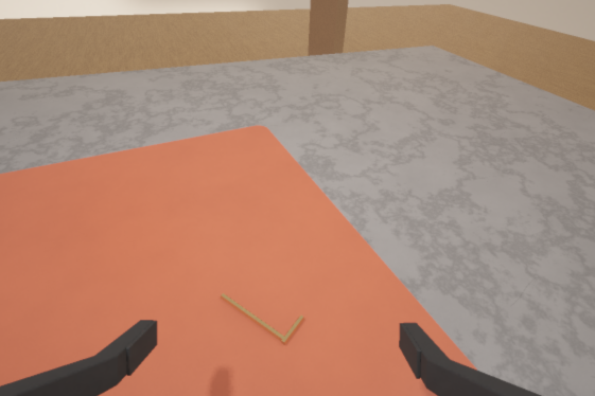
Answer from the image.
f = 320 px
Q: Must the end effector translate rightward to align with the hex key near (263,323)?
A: no
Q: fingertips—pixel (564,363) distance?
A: Approximately 18.4 cm.
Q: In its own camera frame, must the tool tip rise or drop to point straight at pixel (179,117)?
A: Camera frame says up.
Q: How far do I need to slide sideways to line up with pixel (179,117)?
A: My estimate is 15.2 cm to the left.
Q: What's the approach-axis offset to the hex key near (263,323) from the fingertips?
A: Around 6.9 cm forward.
